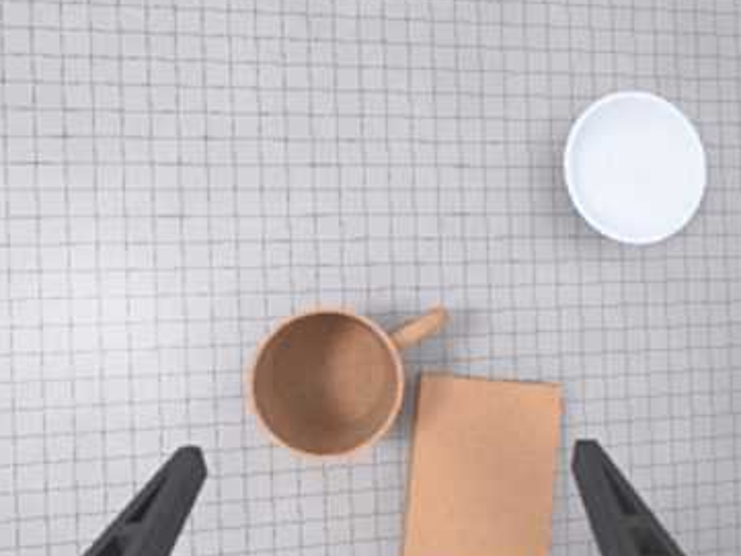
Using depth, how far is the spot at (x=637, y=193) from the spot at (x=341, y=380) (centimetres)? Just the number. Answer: 23.5
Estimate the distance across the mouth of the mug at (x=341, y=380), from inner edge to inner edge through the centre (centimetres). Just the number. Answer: 7.2
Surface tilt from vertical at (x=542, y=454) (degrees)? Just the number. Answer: 90
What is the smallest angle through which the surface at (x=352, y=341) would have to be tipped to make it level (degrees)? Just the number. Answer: 0
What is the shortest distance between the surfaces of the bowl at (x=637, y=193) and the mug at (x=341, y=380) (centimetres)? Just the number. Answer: 11.0
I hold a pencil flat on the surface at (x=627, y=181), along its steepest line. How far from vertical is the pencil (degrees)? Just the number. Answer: 90
